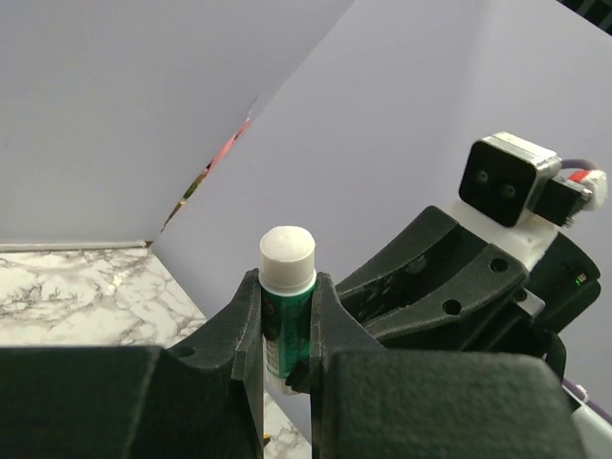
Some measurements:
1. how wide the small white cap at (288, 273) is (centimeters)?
The width across the small white cap at (288, 273) works out to 1.7 cm.
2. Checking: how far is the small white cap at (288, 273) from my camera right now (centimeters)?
In this image, the depth of the small white cap at (288, 273) is roughly 11.7 cm.
